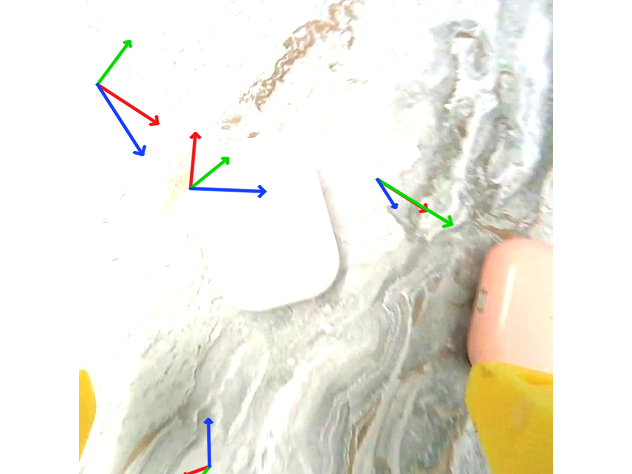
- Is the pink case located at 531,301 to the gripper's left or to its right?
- right
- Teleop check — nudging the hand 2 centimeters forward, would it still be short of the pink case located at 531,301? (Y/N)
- Y
